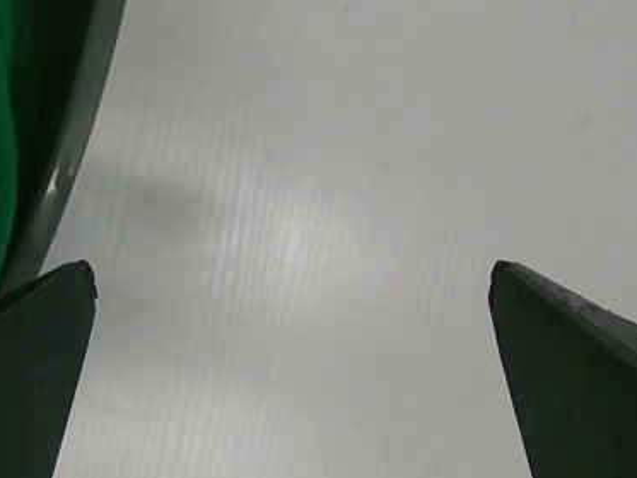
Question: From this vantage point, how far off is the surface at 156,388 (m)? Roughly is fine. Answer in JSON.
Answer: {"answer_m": 0.26}

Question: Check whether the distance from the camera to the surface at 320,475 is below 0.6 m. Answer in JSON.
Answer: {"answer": true}

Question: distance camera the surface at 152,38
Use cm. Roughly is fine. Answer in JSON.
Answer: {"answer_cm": 25}

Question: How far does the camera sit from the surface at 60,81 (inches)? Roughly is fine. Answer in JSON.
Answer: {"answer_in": 8}

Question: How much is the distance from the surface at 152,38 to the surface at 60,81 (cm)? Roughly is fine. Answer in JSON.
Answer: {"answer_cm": 6}

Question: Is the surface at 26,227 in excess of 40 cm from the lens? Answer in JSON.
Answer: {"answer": false}

